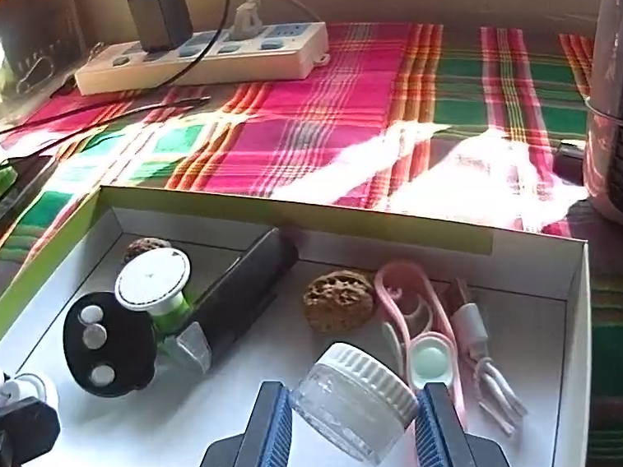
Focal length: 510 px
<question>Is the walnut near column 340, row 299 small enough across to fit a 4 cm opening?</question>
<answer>yes</answer>
